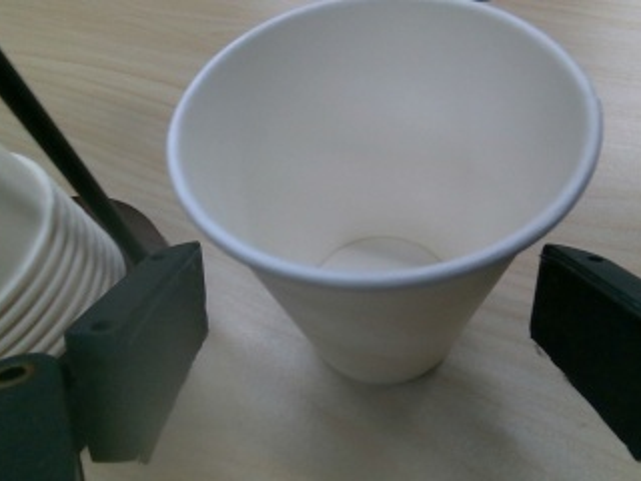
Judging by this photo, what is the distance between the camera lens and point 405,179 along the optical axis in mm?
137

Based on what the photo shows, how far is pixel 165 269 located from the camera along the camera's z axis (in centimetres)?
8.2

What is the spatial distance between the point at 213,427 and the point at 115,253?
0.067 m

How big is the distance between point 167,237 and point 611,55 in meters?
0.227

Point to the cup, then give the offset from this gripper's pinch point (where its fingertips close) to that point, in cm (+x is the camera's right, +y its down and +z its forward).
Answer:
[387,201], offset (1.1, -2.0, 3.5)

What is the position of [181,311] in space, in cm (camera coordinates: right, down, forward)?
(-2.6, 1.3, 8.3)

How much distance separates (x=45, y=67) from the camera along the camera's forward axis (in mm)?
276

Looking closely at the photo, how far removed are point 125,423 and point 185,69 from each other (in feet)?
0.755

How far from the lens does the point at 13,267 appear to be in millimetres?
110

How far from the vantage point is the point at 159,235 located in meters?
0.181

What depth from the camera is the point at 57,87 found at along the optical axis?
0.856 ft

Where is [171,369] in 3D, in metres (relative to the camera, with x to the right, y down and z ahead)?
(-0.027, 0.023, 0.079)

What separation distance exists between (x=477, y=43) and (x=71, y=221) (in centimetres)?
12.2

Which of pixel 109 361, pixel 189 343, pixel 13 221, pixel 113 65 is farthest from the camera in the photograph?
pixel 113 65

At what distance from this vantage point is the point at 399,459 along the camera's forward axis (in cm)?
12.5

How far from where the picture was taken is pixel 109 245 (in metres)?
0.149

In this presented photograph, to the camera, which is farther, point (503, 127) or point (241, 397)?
point (241, 397)

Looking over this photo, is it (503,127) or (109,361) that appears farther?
(503,127)
